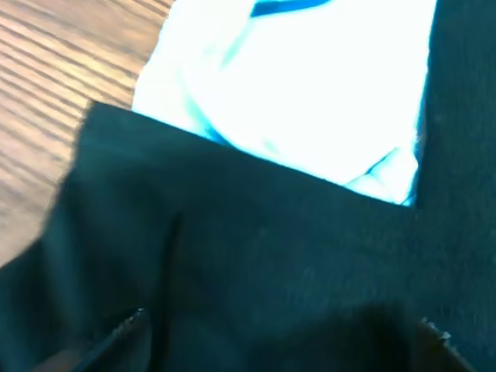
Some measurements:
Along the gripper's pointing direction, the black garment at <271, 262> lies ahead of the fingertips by 0.028 m.
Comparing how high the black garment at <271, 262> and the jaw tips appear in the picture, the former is higher.
